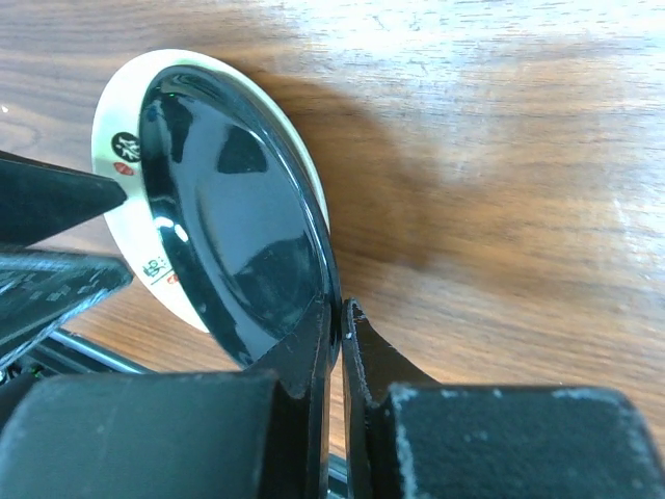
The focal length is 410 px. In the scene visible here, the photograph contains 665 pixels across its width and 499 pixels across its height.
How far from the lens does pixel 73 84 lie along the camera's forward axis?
237mm

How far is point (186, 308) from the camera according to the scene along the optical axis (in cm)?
24.4

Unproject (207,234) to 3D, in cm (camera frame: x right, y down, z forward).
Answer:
(-6.9, -1.1, 21.3)

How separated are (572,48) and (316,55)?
93 millimetres

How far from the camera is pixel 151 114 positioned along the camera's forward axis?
192mm

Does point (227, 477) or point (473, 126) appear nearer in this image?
point (227, 477)

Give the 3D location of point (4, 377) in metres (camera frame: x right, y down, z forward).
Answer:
(-0.357, 0.129, 0.429)

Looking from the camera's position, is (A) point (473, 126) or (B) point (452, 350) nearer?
(A) point (473, 126)

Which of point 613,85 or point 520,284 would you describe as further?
point 520,284

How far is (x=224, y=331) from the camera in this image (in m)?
0.22

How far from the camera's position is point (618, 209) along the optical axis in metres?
0.14

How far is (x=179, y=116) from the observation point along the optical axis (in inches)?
7.25

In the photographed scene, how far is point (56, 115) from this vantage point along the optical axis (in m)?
0.25

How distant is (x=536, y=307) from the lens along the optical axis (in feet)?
0.55

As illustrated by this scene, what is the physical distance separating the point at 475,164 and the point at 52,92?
0.26 m

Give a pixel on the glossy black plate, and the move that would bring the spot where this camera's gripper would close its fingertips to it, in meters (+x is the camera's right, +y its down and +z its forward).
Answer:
(234, 218), offset (-0.049, -0.036, 0.046)

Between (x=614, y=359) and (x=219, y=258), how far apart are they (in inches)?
7.26

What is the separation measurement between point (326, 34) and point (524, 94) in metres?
0.08
